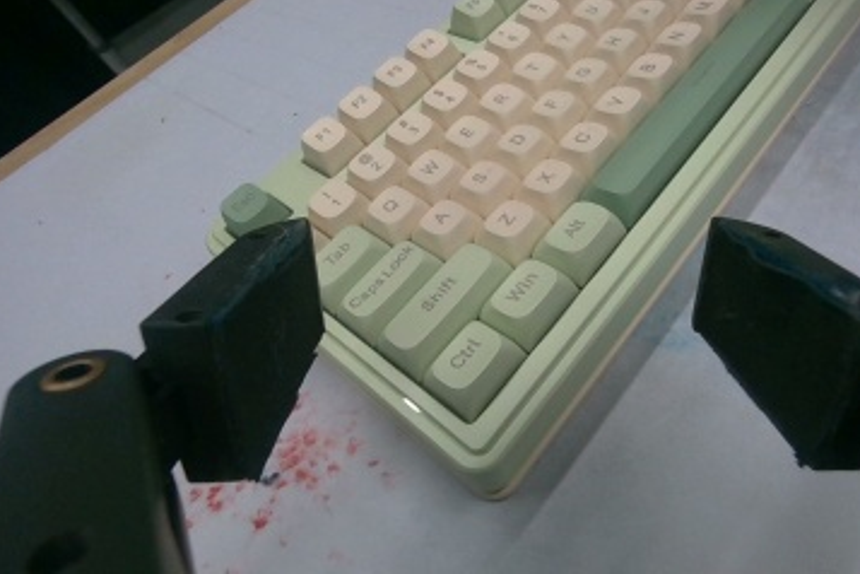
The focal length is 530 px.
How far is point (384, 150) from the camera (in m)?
0.179
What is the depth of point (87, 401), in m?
0.065
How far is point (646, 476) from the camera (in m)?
0.131
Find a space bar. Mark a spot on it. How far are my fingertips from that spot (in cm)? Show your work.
Where the fingertips would meet: pixel (505, 262), depth: about 10.8 cm
Space bar: pixel (632, 179), depth: about 15.0 cm
Forward = object depth - fingertip depth = 15.0 - 10.8 = 4.2 cm
Right of the fingertips: about 3.8 cm
Down from the fingertips: about -2.6 cm
Straight-line distance = sqrt(forward^2 + right^2 + down^2) = sqrt(4.2^2 + 3.8^2 + (-2.6)^2) = 6.2 cm
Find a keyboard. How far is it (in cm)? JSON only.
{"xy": [511, 179], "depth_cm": 16.4}
